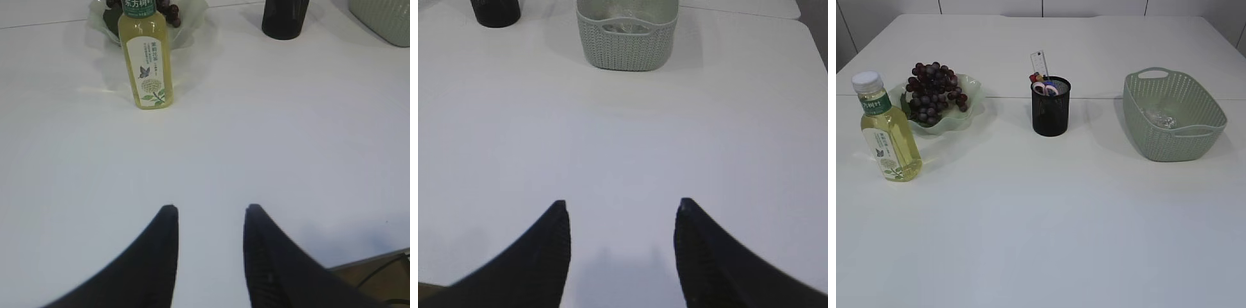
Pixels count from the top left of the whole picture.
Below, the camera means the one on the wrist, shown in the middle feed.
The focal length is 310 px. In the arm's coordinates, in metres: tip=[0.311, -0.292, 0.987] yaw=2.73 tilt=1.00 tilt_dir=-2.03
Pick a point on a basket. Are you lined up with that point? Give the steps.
Basket: at (626, 38)
Going straight down, the gripper lands at: (601, 291)
Gap right in the image ≈ 0.028 m
Gap up in the image ≈ 0.319 m
Image right, in the arm's axes = (cos(yaw), sin(yaw)) = (cos(2.73), sin(2.73)) = (-0.916, 0.400)
Image up, in the arm's axes = (-sin(yaw), cos(yaw)) = (-0.400, -0.916)
Move = gap right × image right + gap up × image up = 0.028 × (-0.916, 0.400) + 0.319 × (-0.400, -0.916) = (-0.153, -0.281) m
New position = tip + move = (0.311, -0.292) + (-0.153, -0.281) = (0.158, -0.573) m
Distance to move = √((-0.153)² + (-0.281)²) = 0.320 m
Lined up (within 0.02 m)? 0.320 ≥ 0.02, so no
